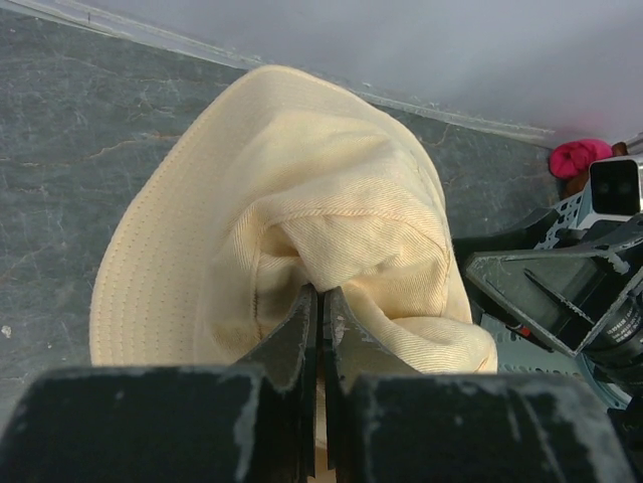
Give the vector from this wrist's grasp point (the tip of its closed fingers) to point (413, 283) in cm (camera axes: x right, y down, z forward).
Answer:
(3.5, -0.3, 0.2)

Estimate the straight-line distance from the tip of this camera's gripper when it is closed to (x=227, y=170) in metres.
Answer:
0.07

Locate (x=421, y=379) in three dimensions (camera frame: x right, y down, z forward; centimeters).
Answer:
(0.8, 1.2, 3.3)

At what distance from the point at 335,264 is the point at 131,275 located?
0.331ft

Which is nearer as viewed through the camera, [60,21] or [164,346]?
[164,346]

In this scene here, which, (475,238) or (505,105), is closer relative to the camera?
(475,238)

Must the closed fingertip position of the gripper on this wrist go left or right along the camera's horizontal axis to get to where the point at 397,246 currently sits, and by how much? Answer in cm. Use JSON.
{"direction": "right", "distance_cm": 2.8}

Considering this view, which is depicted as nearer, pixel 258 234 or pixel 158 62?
pixel 258 234

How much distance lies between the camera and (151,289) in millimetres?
177

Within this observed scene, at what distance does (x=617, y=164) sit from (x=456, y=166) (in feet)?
1.09

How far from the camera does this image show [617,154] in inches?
26.43

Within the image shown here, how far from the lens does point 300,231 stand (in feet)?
0.46

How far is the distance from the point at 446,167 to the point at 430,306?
19.38 inches

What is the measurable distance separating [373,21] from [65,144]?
1.170ft

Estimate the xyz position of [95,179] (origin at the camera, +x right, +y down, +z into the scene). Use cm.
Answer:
(-23.4, -6.2, 39.2)

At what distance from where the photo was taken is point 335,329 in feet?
0.32

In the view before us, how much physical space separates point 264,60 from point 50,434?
20.99 inches

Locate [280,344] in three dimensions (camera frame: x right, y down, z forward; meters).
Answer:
(-0.011, 0.024, 0.089)

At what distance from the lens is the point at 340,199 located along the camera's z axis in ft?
0.45

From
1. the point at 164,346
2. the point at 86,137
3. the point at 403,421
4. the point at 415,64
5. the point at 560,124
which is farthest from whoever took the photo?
the point at 560,124

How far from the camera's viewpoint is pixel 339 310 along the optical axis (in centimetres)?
11.4

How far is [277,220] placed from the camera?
14.0 centimetres

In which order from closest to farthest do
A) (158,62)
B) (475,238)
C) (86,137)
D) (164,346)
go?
(164,346) → (475,238) → (86,137) → (158,62)

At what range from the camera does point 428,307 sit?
5.99 inches

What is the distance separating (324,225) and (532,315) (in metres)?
0.16

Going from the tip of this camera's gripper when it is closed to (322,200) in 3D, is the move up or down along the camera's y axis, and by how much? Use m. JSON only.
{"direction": "up", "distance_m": 0.033}

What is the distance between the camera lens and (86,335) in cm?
35.4
